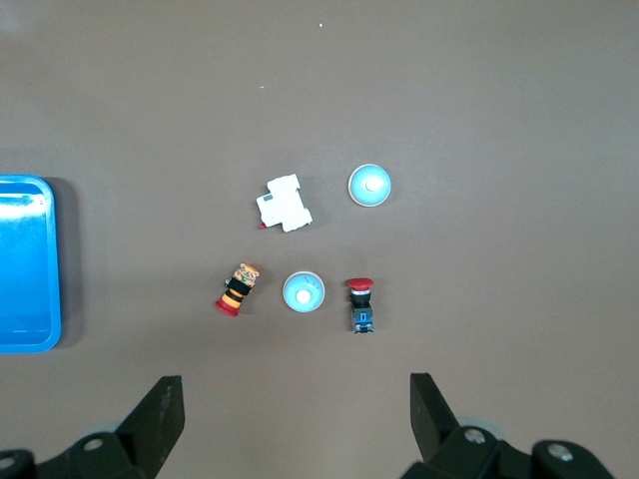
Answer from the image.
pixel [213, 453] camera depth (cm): 62.2
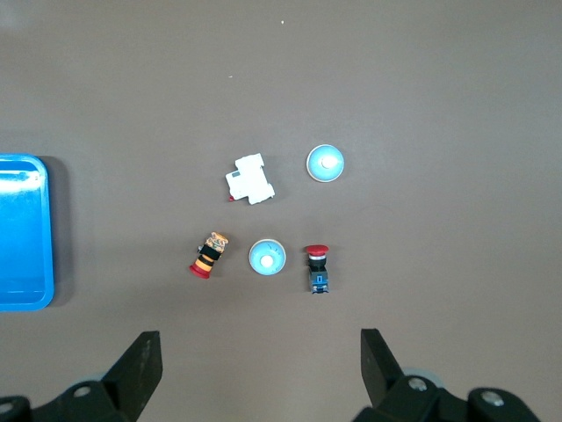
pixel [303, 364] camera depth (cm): 62.2
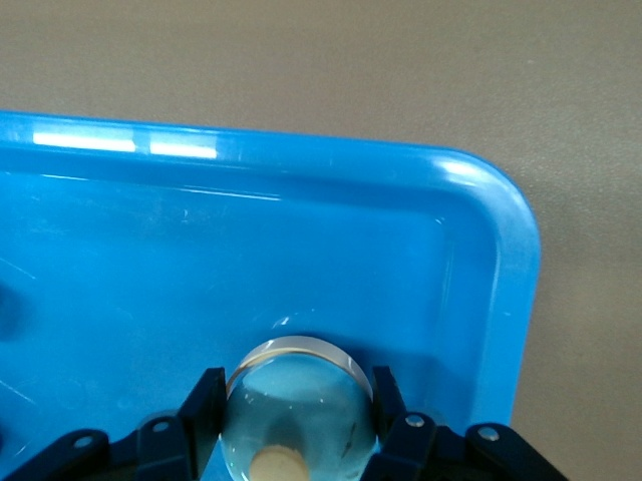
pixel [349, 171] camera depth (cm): 12.9
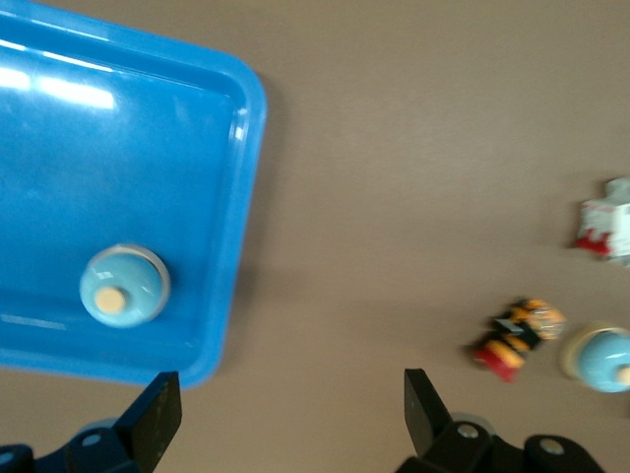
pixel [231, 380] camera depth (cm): 35.0
